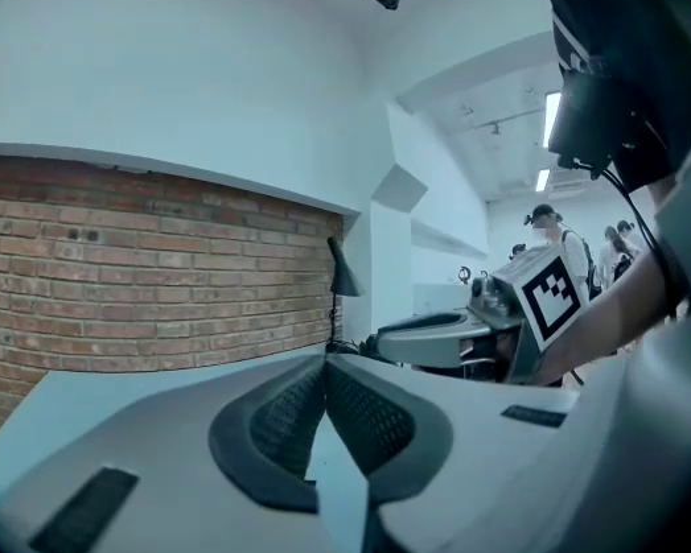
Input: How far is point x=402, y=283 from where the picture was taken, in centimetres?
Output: 115.5 cm.
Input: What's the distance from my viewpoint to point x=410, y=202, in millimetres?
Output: 1147 mm.
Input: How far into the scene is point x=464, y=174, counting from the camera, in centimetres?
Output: 296.9 cm.
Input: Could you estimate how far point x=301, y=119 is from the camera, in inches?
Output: 27.7 in.
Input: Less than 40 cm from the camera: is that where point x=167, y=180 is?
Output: No.
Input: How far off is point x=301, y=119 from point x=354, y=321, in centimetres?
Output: 101.1 cm.
